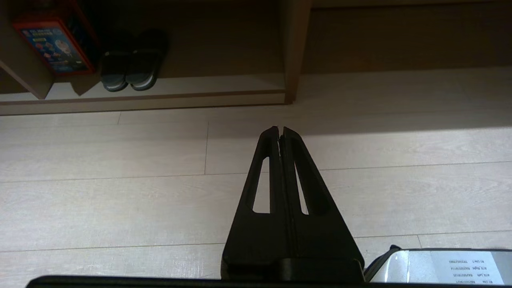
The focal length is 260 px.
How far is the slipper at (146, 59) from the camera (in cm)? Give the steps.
True size ≈ 9.7 cm
Opposite edges: (132, 56), (161, 63)
Apparent size = √((161 - 132)² + (63 - 56)²) = 30 px
Depth = focal length × true size / apparent size = 260 × 9.7 / 30 = 84.1 cm
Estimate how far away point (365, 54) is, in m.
0.998
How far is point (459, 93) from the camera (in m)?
0.898
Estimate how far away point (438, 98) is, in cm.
88.9
